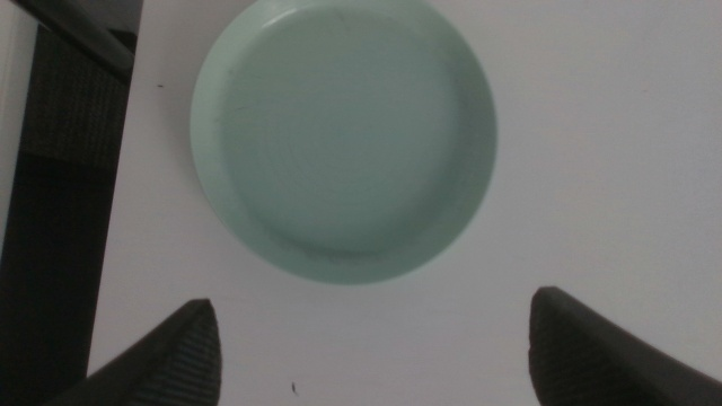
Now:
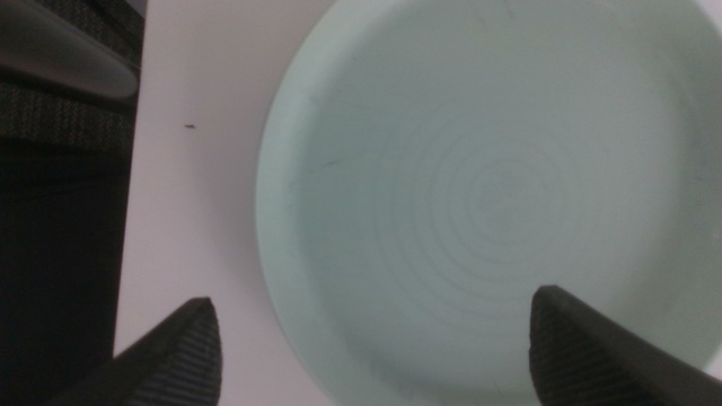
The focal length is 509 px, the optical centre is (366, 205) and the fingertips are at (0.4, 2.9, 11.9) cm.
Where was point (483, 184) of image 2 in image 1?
[332, 124]
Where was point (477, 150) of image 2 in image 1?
[329, 104]
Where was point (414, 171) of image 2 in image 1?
[290, 115]
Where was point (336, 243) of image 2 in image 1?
[244, 157]
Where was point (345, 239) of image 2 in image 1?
[249, 155]
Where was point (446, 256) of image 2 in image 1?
[310, 166]
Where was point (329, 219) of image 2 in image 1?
[240, 142]
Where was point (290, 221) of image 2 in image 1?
[215, 141]
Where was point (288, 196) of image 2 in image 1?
[213, 126]
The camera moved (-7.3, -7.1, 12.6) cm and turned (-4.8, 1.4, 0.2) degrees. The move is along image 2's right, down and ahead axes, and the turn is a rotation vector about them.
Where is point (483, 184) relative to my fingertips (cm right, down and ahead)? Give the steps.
In image 1: (332, 124)
Lens distortion: small
With the camera's turn undone = (332, 124) rotated by (4.8, -1.4, -0.2) degrees = (318, 80)
Parallax in x = 318 - 483 = -165 px
Pixels from centre = 318 - 366 = -48 px
Depth = (focal length × move right - pixels from centre × move ahead) / parallax = (509 × (-7.3) - (-48) × 12.6) / (-165) = (-3715.7 - (-604.8)) / (-165) = -3110.9 / (-165) = 18.9 cm
Right of the camera = (x - centre x) × depth / focal length = (483 - 366) × 18.9 / 509 = 4.3 cm
Down from the camera = (y - centre y) × depth / focal length = (184 - 205) × 18.9 / 509 = -0.8 cm
From the fingertips = (right, down, depth) - fingertips = (4.3, -0.8, 18.9) - (0.4, 2.9, 11.9) = (3.9, -3.7, 7.0) cm
Would closing now pinch that exact spot? no
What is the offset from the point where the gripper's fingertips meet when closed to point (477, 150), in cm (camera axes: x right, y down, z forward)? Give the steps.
In image 1: (329, 104)
Lens distortion: small
With the camera's turn undone = (329, 104) rotated by (4.8, -1.4, -0.2) degrees = (315, 59)
Parallax in x = 315 - 477 = -162 px
Pixels from centre = 315 - 366 = -51 px
Depth = (focal length × move right - pixels from centre × move ahead) / parallax = (509 × (-7.3) - (-51) × 12.6) / (-162) = (-3715.7 - (-642.6)) / (-162) = -3073.1 / (-162) = 19.0 cm
Right of the camera = (x - centre x) × depth / focal length = (477 - 366) × 19.0 / 509 = 4.1 cm
Down from the camera = (y - centre y) × depth / focal length = (150 - 205) × 19.0 / 509 = -2.1 cm
From the fingertips = (right, down, depth) - fingertips = (4.1, -2.1, 19.0) - (0.4, 2.9, 11.9) = (3.7, -5.0, 7.1) cm
Would closing now pinch that exact spot? no
